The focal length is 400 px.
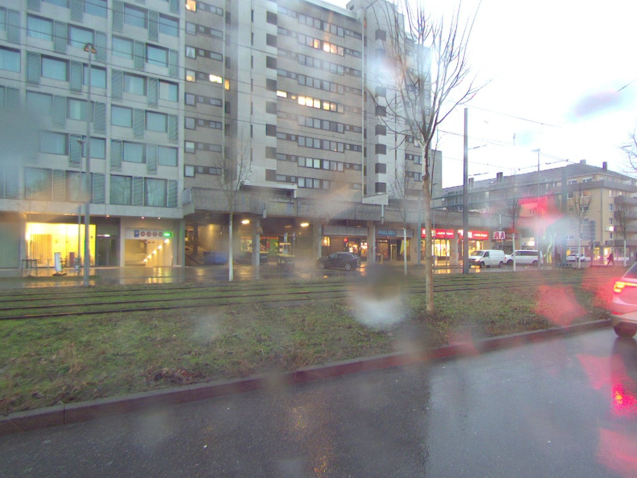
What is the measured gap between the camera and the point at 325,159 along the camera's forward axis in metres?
58.4

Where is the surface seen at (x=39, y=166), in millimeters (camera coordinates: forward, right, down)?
(30861, -21583, -5395)

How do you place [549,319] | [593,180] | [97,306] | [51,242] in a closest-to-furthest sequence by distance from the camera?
[549,319] → [97,306] → [51,242] → [593,180]

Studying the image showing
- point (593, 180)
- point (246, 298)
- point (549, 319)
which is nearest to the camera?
point (549, 319)

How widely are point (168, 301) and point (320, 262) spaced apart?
95.8 ft

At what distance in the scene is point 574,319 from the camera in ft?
24.6

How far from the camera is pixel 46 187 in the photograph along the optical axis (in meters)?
31.1

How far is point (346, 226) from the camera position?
46.3 m

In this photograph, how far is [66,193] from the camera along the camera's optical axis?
1251 inches

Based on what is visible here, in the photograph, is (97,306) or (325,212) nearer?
(97,306)

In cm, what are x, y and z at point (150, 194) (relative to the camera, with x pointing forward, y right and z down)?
(3681, -1539, -395)

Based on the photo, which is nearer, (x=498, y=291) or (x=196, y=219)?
(x=498, y=291)

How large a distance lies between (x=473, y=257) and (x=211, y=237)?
32.4 m

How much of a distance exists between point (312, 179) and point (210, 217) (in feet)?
56.5

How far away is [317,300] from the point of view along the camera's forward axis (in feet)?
30.9

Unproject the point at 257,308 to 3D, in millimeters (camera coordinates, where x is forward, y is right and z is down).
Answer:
(8276, -1271, 1365)

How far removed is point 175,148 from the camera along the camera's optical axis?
36.2 m

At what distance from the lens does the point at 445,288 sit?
1273 centimetres

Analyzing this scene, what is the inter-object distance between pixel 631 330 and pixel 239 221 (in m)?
41.1

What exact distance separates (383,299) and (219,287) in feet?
17.7

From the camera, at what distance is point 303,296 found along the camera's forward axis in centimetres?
1050

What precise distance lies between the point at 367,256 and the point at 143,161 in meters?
26.3

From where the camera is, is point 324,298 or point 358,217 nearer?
point 324,298
